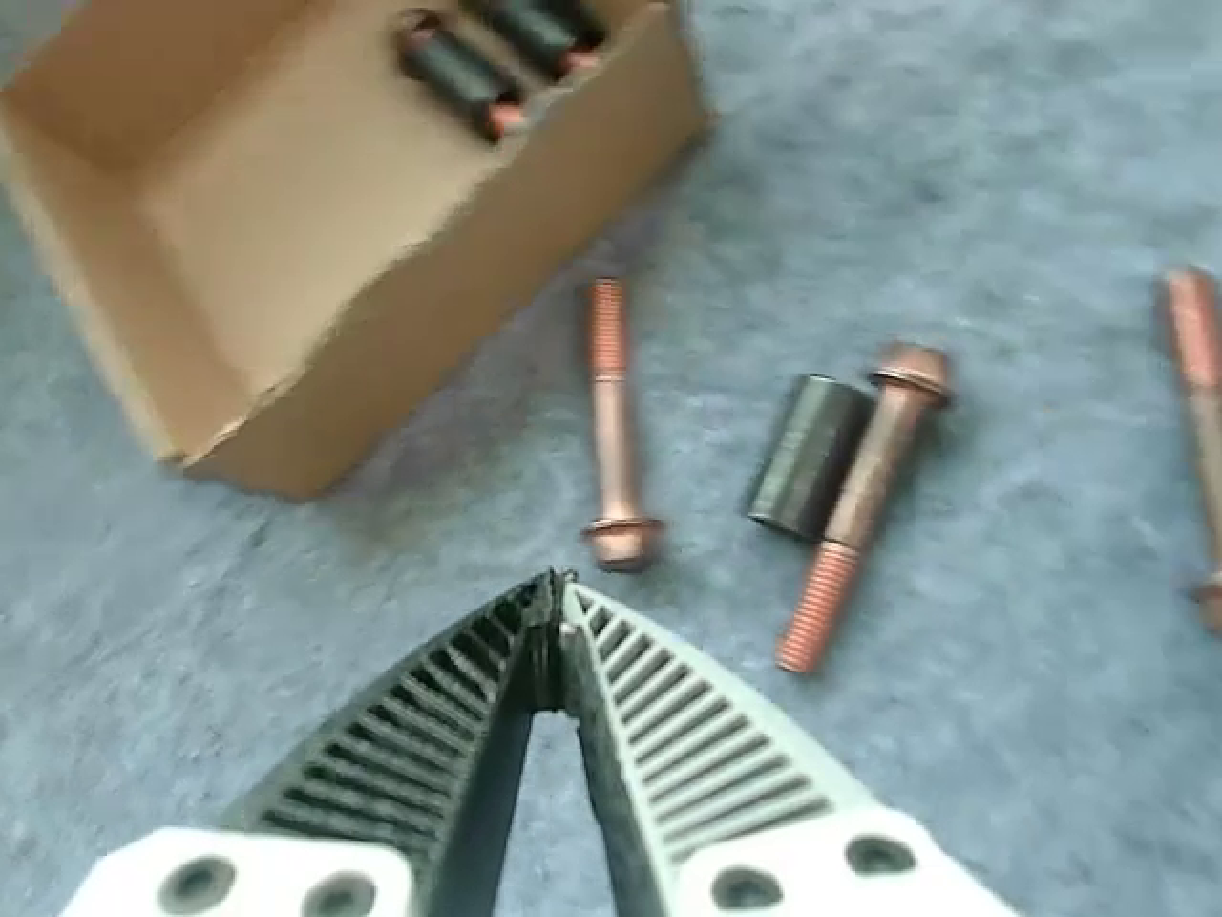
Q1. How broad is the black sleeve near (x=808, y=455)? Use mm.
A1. 17

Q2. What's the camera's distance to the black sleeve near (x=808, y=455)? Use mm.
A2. 183

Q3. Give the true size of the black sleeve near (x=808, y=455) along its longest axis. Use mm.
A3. 34

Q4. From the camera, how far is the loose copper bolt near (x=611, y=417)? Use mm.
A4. 204

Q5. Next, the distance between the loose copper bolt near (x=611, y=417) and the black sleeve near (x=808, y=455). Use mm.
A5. 48

